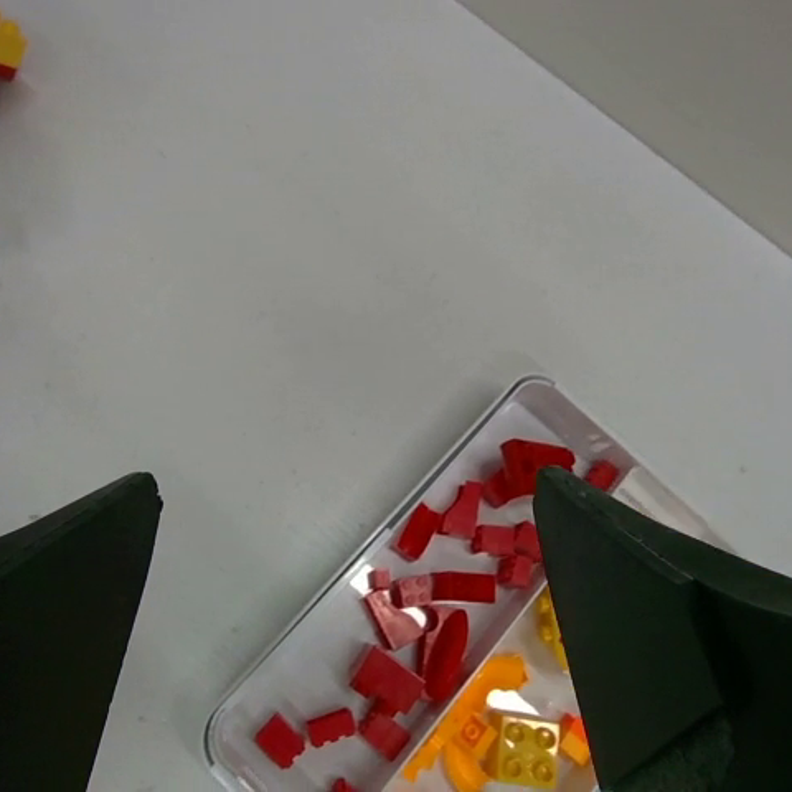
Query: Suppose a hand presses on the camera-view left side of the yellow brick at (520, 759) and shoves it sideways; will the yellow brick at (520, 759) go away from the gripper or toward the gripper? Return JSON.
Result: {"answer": "away from the gripper"}
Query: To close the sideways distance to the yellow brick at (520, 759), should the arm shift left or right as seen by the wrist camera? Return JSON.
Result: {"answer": "right"}
